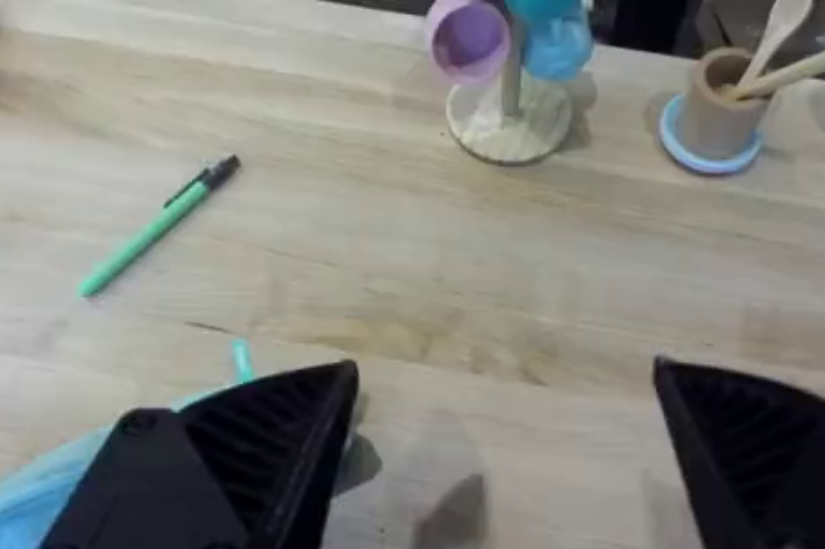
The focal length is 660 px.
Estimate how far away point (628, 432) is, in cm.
43.3
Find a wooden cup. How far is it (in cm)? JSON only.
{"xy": [717, 120], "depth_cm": 47.3}
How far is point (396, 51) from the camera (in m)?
0.563
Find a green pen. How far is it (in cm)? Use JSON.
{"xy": [213, 178], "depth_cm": 49.5}
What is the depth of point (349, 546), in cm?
40.0
